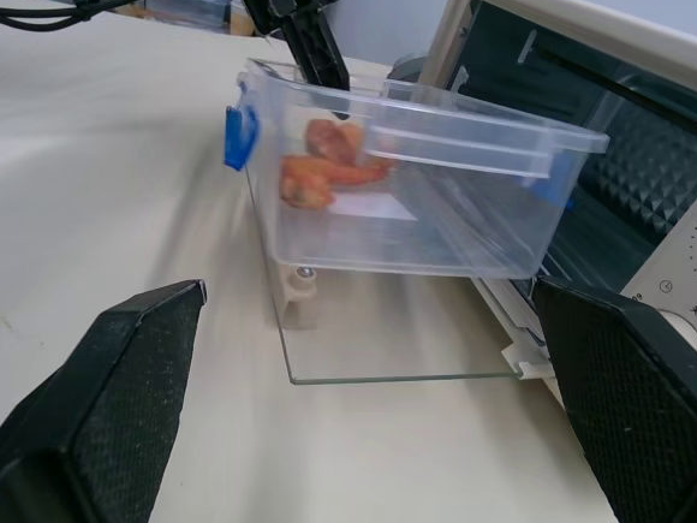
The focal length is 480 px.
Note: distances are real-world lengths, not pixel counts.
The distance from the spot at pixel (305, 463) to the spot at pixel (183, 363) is 12.7 cm.
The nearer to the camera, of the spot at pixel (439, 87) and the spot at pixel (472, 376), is the spot at pixel (472, 376).
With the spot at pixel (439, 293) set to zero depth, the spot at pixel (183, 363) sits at -23.4 cm.
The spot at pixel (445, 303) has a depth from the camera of 31.6 cm.
